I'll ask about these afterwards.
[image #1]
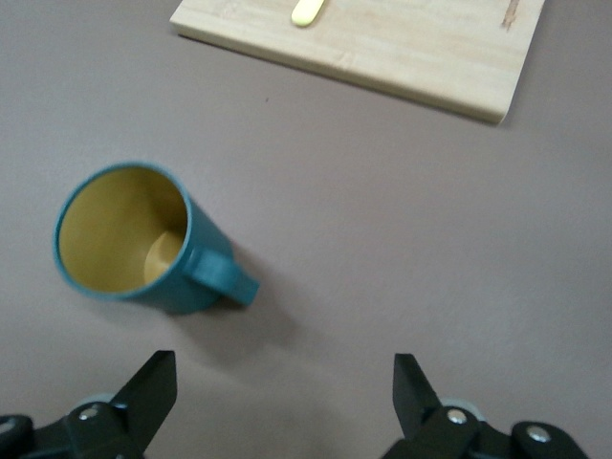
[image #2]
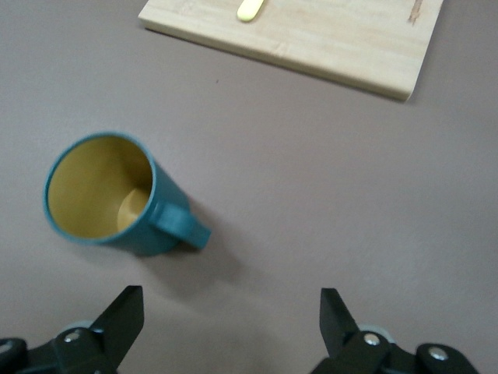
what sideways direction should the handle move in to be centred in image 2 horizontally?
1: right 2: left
1
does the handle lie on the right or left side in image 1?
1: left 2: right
1
